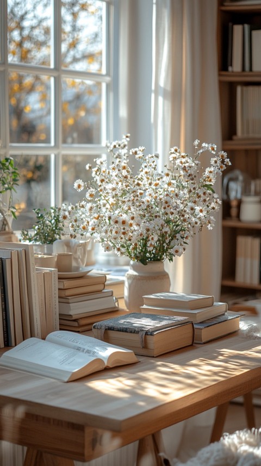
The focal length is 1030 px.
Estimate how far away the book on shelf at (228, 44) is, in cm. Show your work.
Endpoints: (228, 23), (227, 70)
Real size ≈ 19.1 cm
Size in pixels = √((228 − 227)² + (70 − 23)²) = 47 px
Distance = focal length × real size / size in pixels = 1030 × 19.1 / 47 = 418.6 cm
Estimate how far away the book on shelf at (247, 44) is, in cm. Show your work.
Endpoints: (247, 24), (247, 71)
Real size ≈ 19.1 cm
Size in pixels = 71 − 24 = 47 px
Distance = focal length × real size / size in pixels = 1030 × 19.1 / 47 = 418.6 cm
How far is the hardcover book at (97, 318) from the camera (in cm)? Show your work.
Endpoints: (59, 325), (128, 313)
Real size ≈ 18.8 cm
Size in pixels = √((128 − 59)² + (325 − 313)²) = 70 px
Distance = focal length × real size / size in pixels = 1030 × 18.8 / 70 = 276.6 cm
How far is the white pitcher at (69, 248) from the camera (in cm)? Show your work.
Endpoints: (53, 252), (87, 252)
Real size ≈ 9.7 cm
Size in pixels = 87 − 53 = 34 px
Distance = focal length × real size / size in pixels = 1030 × 9.7 / 34 = 293.9 cm
